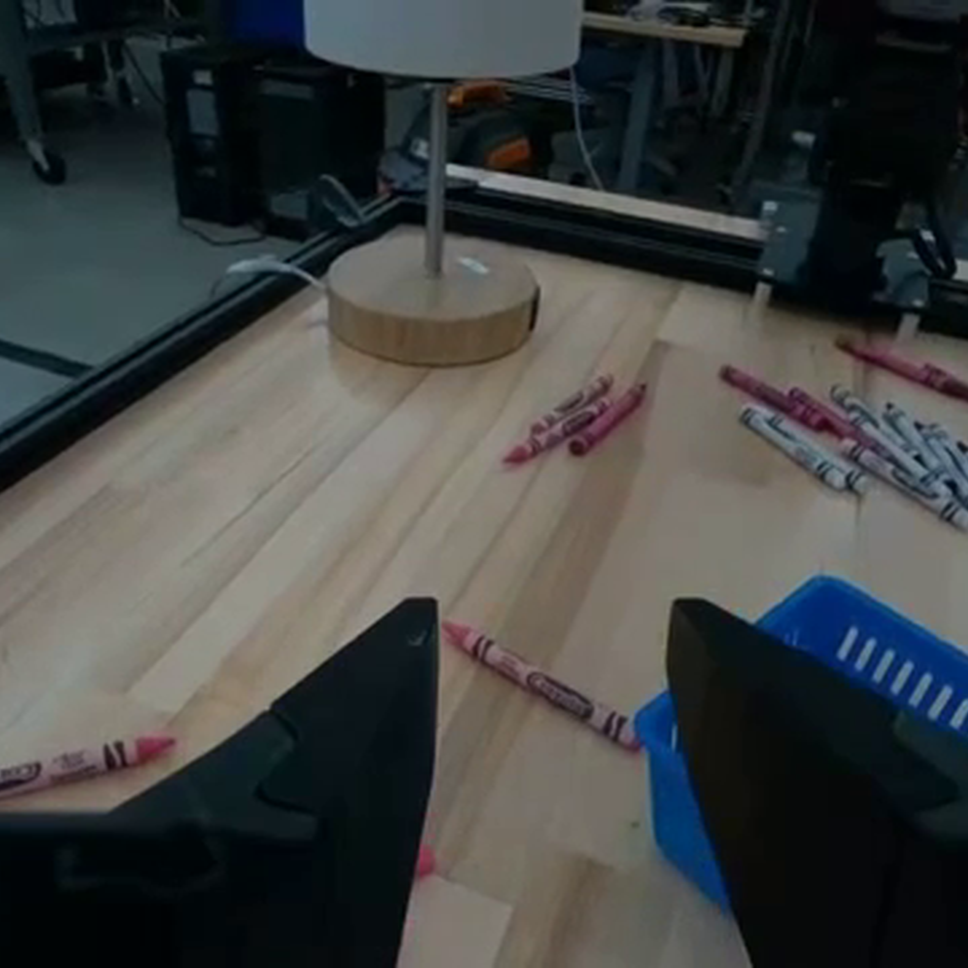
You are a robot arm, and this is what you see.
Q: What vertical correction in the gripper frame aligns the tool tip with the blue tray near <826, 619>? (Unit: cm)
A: down by 9.5 cm
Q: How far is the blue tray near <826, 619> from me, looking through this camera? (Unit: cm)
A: 31.3 cm
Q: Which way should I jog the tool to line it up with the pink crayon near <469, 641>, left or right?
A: left
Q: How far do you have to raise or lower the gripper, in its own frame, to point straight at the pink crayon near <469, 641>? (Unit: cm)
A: down by 12.0 cm
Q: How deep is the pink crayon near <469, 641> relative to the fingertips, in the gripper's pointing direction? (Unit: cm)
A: 21.2 cm
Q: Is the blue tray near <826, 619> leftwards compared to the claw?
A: no
